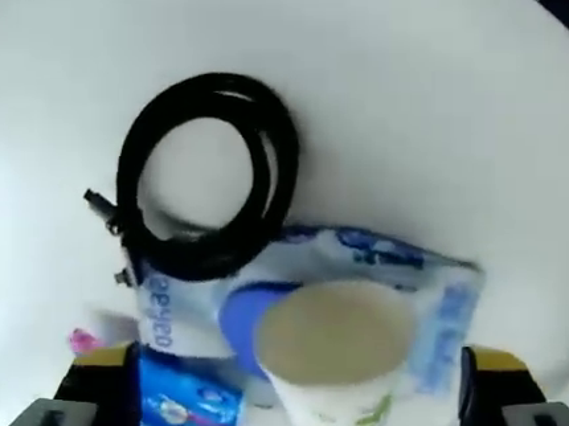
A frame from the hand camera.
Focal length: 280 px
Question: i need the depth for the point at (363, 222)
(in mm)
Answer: About 152 mm from the camera.

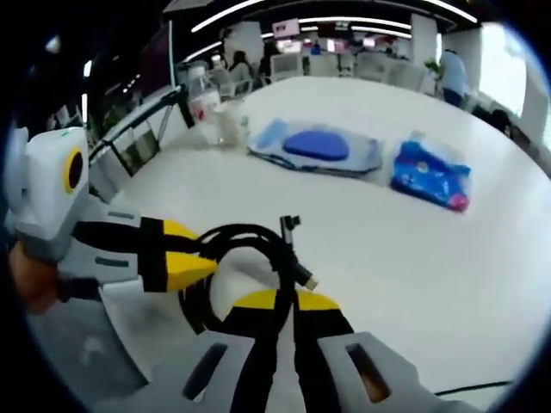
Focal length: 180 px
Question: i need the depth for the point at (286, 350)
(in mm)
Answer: About 116 mm from the camera.

